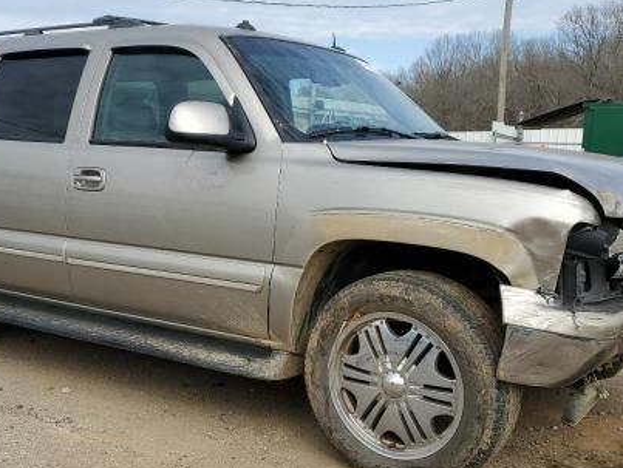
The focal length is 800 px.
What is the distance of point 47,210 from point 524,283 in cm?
257

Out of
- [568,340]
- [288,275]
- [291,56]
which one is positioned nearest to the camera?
[568,340]

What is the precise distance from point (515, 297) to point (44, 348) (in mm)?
3597

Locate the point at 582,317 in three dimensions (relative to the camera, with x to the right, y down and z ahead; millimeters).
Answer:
(989, 307, 2979)

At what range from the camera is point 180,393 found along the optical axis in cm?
456

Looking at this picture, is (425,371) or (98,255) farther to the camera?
(98,255)

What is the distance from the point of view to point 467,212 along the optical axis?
3.12 m

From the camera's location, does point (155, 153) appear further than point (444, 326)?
Yes

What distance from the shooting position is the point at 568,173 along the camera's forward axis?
3.03m

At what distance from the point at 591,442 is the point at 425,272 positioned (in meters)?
1.40

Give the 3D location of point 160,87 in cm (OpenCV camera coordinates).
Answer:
(-77, -75, 413)

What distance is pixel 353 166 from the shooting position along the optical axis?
3.44 m

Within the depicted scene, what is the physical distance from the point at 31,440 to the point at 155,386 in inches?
37.8

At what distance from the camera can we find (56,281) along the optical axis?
435 centimetres

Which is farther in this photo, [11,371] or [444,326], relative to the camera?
[11,371]

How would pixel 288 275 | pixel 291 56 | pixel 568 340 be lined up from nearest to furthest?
1. pixel 568 340
2. pixel 288 275
3. pixel 291 56

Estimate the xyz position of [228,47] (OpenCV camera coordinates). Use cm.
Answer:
(-41, -91, 395)

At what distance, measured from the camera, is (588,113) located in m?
17.9

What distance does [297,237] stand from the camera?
3.51m

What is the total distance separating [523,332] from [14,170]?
2.91 metres

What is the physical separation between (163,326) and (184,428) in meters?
0.53

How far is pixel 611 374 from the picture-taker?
12.2 ft

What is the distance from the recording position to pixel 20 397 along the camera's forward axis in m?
4.42
